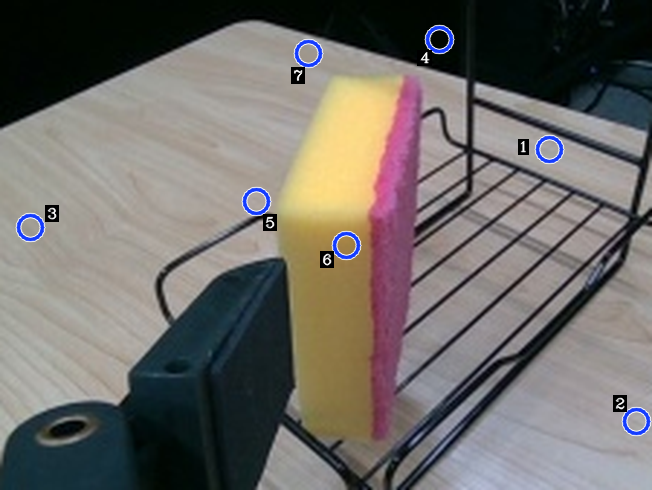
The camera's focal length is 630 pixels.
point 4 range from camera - 155 cm.
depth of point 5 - 42 cm.
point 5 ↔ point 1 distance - 20 cm.
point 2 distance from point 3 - 38 cm.
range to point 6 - 16 cm.
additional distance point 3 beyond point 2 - 19 cm.
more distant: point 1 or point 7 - Point 7.
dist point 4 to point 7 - 106 cm.
